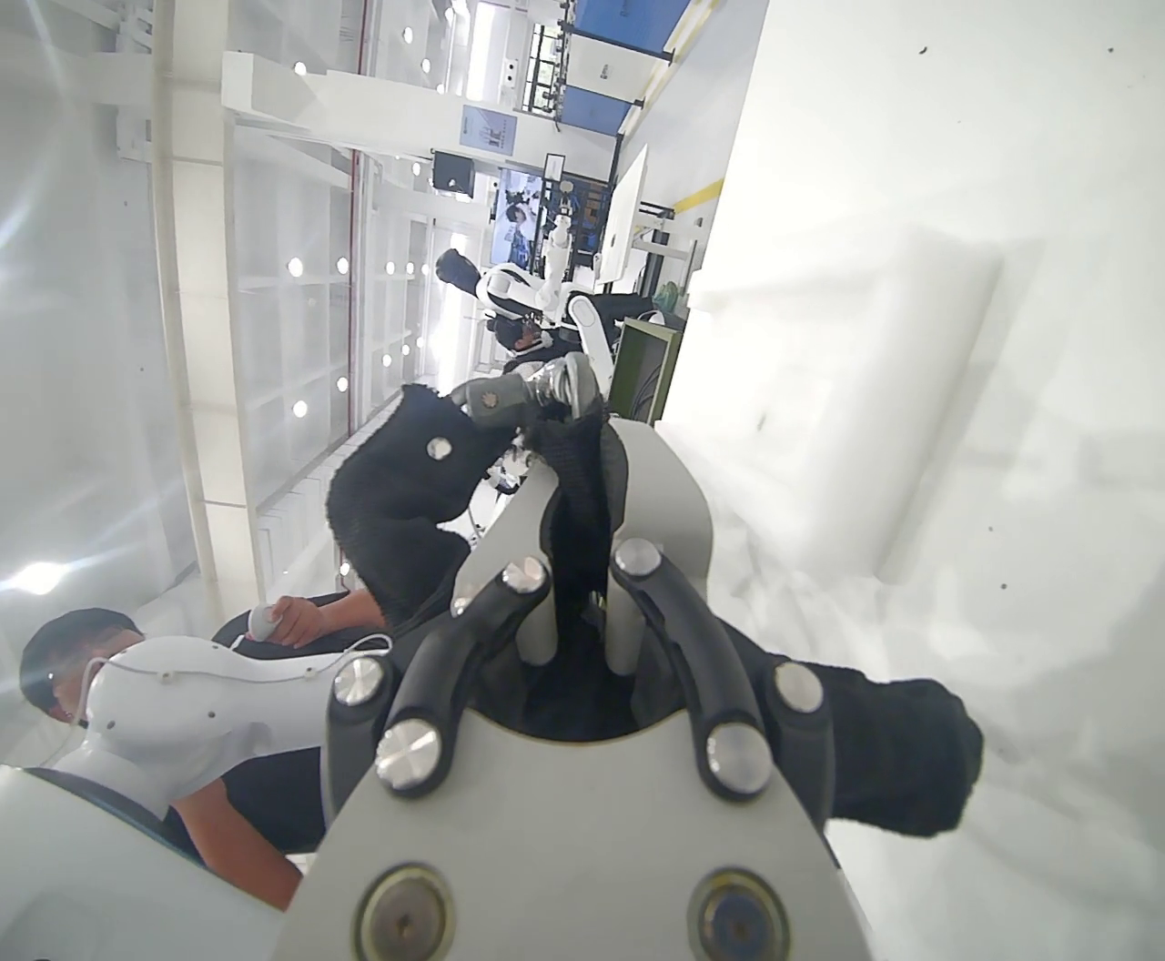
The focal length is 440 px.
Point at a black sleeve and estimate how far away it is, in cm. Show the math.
Location: (390, 495)
Edges: (371, 592), (446, 399)
Size in pixels = √((446 - 371)² + (592 - 399)²) = 207 px
Actual size ≈ 5.4 cm
Depth = focal length · actual size / size in pixels = 440 · 5.4 / 207 = 11.5 cm
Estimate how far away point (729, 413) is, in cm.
36.3
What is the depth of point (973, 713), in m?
0.161
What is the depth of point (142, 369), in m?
3.723
